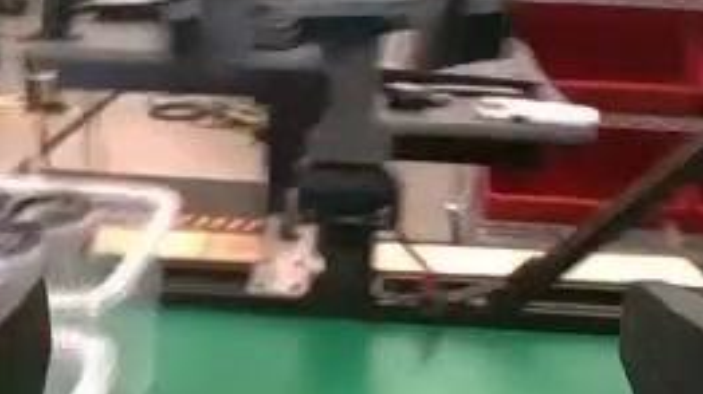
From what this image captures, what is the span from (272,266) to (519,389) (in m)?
0.26

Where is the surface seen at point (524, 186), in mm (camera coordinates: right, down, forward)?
(469, -31, 2455)

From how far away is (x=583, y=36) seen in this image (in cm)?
253.2

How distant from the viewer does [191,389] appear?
2.126 feet

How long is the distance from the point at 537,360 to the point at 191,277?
31.4 centimetres

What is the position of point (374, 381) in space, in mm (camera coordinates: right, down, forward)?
(16, 142, 678)

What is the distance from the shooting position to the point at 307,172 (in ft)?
2.39

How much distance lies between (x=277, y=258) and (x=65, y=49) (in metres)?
0.54

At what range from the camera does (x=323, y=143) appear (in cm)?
71.9

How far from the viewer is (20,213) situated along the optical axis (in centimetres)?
55.4

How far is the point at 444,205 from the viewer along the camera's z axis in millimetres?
3143

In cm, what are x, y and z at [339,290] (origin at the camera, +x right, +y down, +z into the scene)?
(-1.3, 8.2, 77.4)

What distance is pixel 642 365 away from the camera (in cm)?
10.8

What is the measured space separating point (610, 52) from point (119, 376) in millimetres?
2240

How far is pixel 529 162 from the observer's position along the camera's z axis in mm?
1200

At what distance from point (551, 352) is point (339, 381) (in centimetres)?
18.3

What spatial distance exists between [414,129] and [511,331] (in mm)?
443

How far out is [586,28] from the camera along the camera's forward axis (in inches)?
99.45
